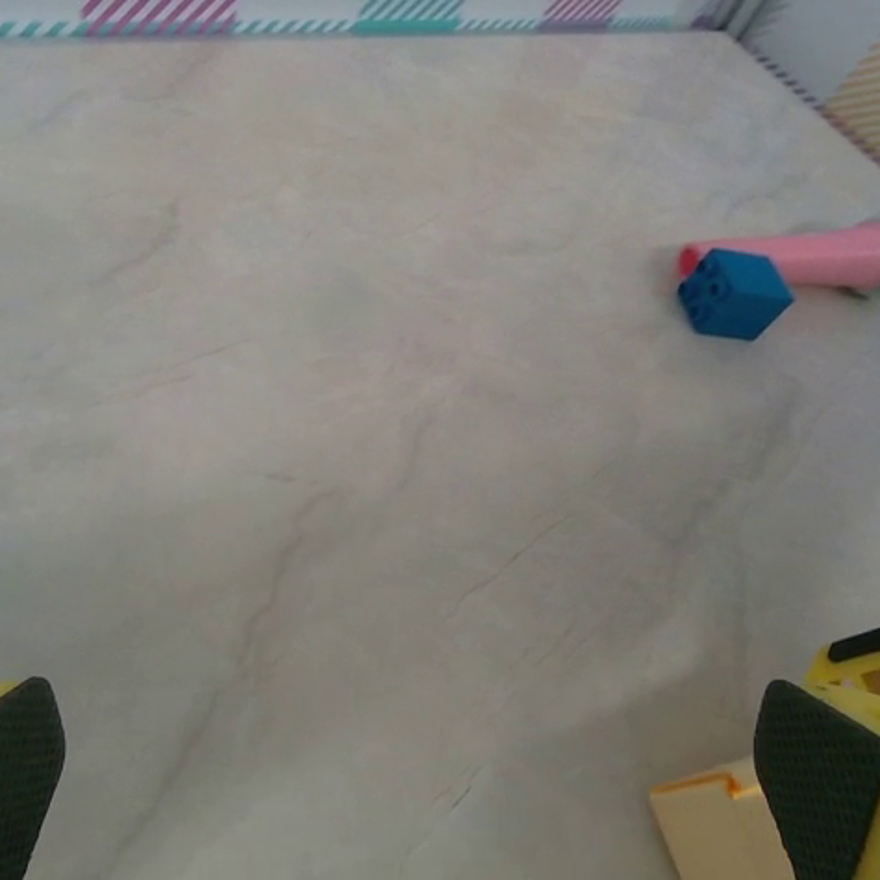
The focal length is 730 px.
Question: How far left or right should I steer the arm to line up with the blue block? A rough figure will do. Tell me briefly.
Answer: Roughly 6 inches right.

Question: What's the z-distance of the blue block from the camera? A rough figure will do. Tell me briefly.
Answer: 14 inches from the camera.

